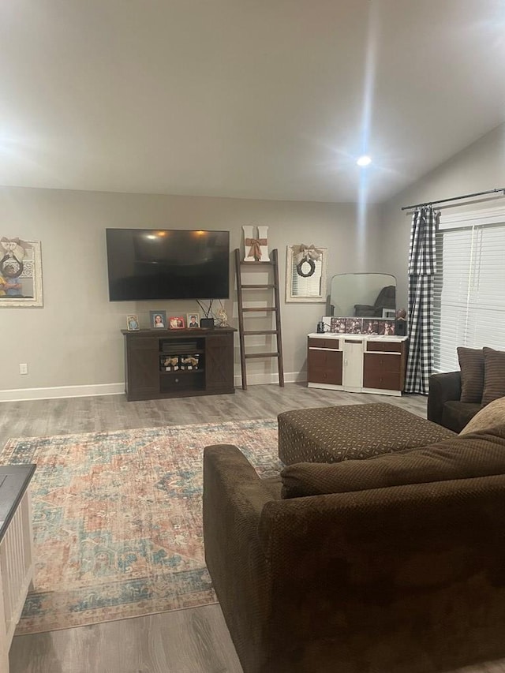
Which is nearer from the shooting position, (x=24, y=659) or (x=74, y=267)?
(x=24, y=659)

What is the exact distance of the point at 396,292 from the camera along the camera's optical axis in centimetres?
617

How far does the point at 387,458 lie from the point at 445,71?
3.33 meters

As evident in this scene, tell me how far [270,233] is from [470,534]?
195 inches

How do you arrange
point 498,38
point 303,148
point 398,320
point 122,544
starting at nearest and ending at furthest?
1. point 122,544
2. point 498,38
3. point 303,148
4. point 398,320

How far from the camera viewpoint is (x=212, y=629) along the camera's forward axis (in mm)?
1956

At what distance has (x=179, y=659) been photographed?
70.7 inches

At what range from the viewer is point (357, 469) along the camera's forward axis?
1503 millimetres

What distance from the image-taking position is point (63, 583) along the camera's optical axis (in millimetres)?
2223

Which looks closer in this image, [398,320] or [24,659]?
[24,659]

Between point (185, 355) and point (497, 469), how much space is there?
4.39 metres

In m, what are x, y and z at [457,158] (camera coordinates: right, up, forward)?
(2.10, 1.82, 5.04)

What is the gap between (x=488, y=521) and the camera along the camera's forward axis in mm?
1509

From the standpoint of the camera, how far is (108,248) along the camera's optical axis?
533 centimetres

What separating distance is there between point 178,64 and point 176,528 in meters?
3.02

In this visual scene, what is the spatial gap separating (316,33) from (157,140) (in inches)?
70.2

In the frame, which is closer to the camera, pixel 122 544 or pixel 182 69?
pixel 122 544

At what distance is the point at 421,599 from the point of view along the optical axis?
4.99 ft

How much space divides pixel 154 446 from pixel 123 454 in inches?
10.5

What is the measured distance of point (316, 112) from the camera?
4.15 meters

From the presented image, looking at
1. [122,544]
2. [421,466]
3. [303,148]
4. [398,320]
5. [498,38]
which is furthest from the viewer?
[398,320]

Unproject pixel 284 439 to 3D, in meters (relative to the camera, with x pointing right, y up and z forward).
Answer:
(0.21, -0.69, 3.30)

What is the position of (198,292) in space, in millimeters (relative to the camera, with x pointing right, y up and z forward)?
(-628, 514, 5719)
